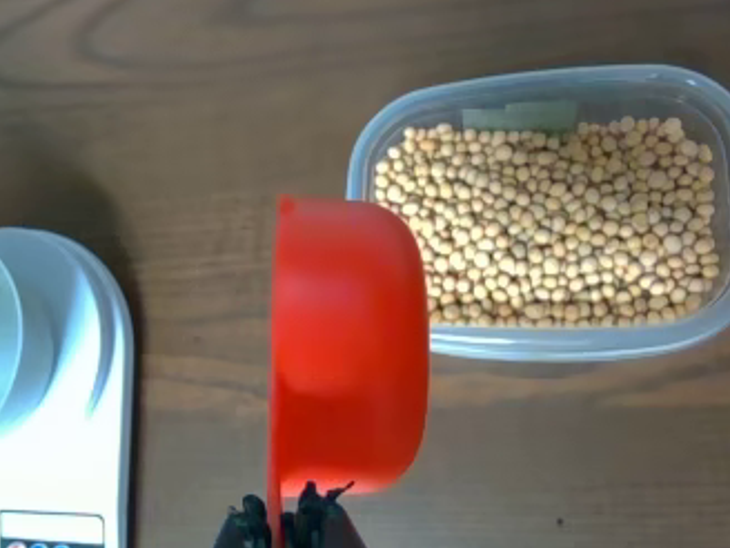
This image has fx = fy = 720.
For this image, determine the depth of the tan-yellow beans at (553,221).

12.7 inches.

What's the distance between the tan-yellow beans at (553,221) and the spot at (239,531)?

10.2 inches.

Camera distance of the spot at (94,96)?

17.7 inches.

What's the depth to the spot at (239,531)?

3.5 inches.

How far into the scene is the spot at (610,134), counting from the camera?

13.1 inches.

